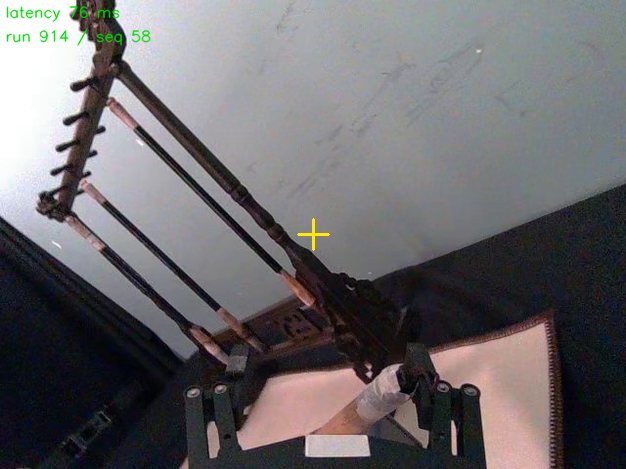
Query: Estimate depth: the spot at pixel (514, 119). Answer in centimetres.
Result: The estimated depth of the spot at pixel (514, 119) from the camera is 31.3 cm.
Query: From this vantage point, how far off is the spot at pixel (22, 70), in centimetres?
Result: From where the picture was taken, the spot at pixel (22, 70) is about 57.7 cm away.
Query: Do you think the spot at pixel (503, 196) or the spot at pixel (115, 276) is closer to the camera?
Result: From the camera's viewpoint, the closer of the spot at pixel (503, 196) and the spot at pixel (115, 276) is the spot at pixel (503, 196).
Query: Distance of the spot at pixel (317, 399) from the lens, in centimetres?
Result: Seen from the camera, the spot at pixel (317, 399) lies at a depth of 39.9 cm.
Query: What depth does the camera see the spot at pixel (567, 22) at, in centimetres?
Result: The distance between the lens and the spot at pixel (567, 22) is 26.0 cm.
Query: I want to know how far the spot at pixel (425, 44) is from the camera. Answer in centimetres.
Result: From the lens, the spot at pixel (425, 44) is about 30.7 cm away.
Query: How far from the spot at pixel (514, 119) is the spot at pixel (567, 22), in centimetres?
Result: Going straight from the spot at pixel (567, 22) to the spot at pixel (514, 119) covers 7.4 cm.
